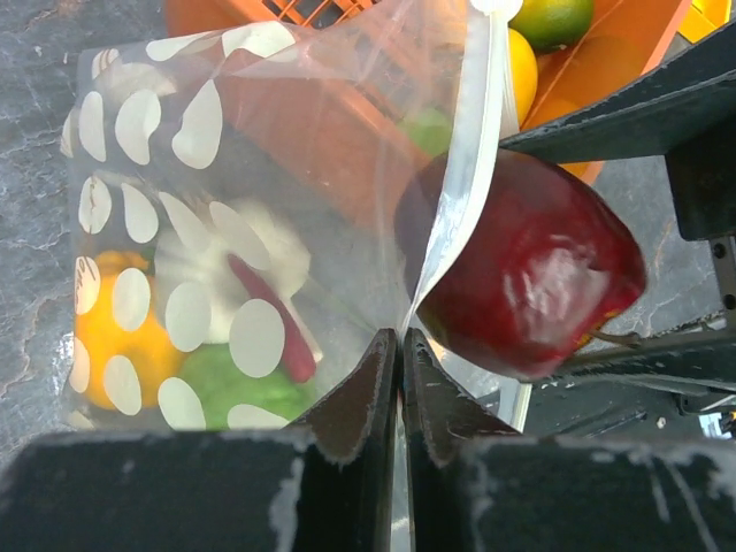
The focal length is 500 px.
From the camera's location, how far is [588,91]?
34.9 cm

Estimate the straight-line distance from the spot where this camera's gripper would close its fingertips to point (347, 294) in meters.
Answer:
0.025

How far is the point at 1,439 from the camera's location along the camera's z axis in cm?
29.6

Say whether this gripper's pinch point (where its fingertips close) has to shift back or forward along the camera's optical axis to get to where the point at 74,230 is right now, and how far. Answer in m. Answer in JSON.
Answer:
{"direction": "forward", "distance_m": 0.167}

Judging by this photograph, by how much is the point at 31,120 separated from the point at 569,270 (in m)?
0.337

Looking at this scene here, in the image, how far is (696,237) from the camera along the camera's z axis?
0.181m

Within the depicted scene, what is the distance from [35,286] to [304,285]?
22.2 cm

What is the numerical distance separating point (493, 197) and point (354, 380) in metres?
0.070

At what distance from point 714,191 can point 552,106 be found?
23.1 centimetres

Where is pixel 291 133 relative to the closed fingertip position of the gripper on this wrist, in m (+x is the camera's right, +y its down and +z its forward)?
(-0.036, -0.069, 0.030)

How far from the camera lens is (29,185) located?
1.039 ft

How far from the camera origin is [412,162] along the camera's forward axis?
0.150 meters

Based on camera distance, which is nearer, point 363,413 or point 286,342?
point 363,413

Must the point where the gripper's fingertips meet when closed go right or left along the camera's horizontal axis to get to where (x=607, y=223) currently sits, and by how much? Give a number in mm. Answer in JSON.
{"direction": "right", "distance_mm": 61}

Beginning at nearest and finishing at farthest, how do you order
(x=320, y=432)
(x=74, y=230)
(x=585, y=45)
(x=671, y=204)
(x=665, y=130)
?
(x=320, y=432) → (x=665, y=130) → (x=74, y=230) → (x=585, y=45) → (x=671, y=204)

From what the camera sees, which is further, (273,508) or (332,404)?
(332,404)

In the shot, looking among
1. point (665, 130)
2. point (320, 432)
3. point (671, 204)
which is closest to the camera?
point (320, 432)

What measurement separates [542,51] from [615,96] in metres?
0.313

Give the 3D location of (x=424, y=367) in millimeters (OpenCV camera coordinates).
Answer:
(13, 20, 108)

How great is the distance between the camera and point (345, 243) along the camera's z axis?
0.544 ft

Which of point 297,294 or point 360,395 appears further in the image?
point 297,294

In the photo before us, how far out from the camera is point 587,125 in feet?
0.506

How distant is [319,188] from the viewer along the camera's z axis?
17.4 cm

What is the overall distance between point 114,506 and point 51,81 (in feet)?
1.232

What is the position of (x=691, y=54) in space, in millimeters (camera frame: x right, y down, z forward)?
(95, -65, 138)

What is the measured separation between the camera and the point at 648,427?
0.471 metres

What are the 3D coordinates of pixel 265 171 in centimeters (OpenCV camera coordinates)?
(-3.7, -3.8, 18.5)
